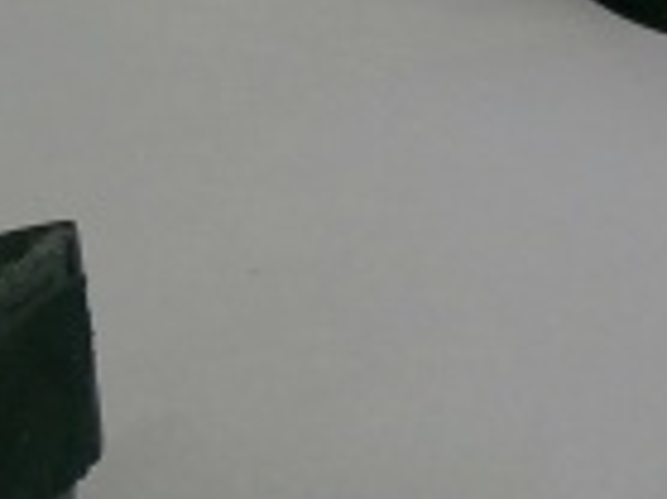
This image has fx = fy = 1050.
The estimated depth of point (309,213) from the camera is 22.7 centimeters.
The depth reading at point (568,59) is 29.6 centimeters.
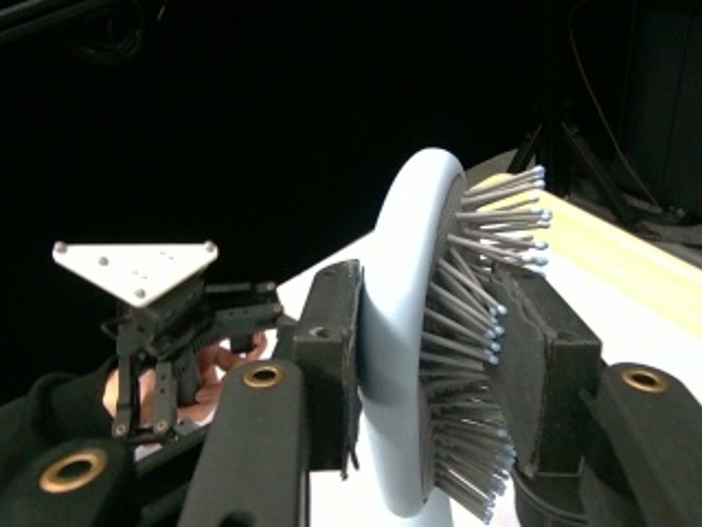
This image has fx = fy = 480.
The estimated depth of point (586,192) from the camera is 145.8 centimeters.
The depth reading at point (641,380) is 6.8 centimeters.
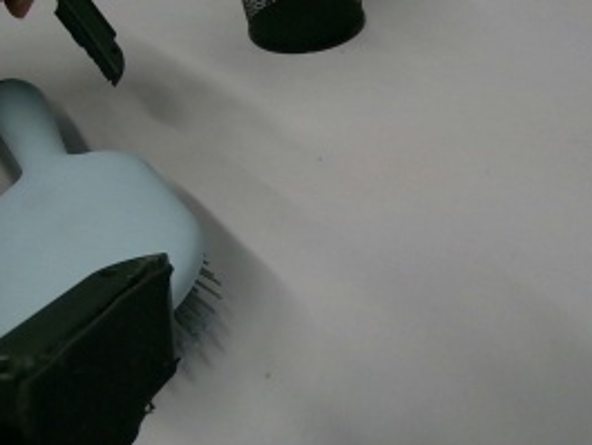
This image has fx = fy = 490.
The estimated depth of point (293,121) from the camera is 27.3 centimeters.
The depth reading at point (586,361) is 14.8 centimeters.
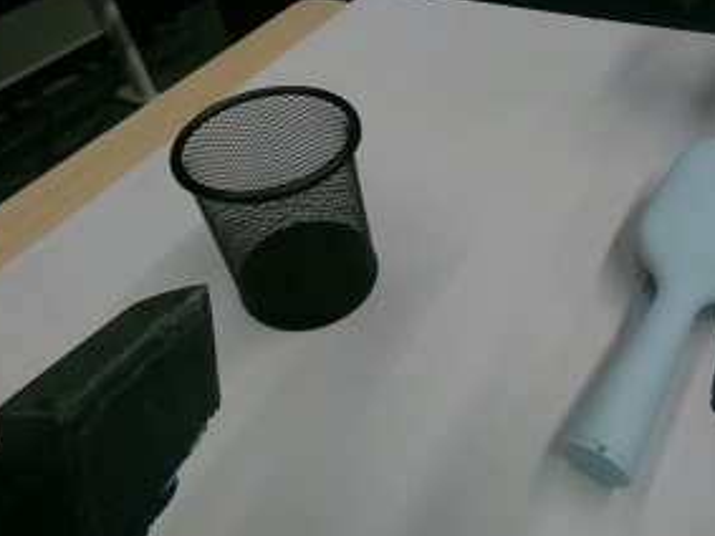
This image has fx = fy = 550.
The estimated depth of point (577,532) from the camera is 21.6 centimeters.
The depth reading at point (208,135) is 28.9 centimeters.
